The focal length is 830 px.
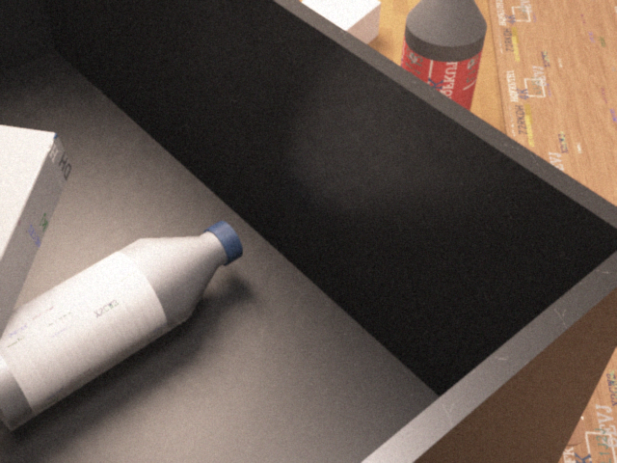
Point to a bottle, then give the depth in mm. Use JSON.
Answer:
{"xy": [104, 316], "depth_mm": 517}

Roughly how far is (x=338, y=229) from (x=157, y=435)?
0.576 ft

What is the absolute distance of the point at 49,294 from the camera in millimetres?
523

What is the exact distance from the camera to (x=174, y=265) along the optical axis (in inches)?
21.38

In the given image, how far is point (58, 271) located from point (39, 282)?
0.02 m

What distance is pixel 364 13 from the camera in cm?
79.1

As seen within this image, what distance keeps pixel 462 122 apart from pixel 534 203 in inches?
2.07

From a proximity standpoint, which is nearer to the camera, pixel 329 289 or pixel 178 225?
pixel 329 289

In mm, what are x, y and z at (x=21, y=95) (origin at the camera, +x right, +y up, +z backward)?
(-262, 125, -755)

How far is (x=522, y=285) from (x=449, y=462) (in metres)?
0.14

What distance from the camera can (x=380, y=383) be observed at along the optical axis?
1.815 feet

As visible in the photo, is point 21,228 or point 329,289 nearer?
point 21,228

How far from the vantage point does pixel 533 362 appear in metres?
0.31

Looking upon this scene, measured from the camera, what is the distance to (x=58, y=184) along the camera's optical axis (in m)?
0.54

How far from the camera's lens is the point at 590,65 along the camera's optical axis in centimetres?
203.7

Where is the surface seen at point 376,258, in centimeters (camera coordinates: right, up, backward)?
(4.3, -1.7, -52.3)

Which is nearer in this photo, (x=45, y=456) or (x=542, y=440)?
(x=542, y=440)

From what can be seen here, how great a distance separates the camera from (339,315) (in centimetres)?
59.1
